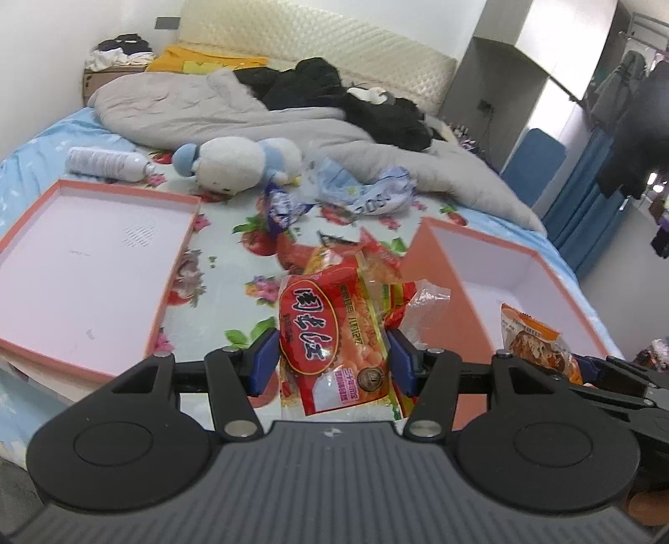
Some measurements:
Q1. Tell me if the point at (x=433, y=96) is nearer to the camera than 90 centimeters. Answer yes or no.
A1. No

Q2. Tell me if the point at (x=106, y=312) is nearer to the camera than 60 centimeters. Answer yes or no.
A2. Yes

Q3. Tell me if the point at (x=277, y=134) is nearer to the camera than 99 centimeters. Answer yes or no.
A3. Yes

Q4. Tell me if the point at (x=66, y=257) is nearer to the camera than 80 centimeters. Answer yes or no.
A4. Yes

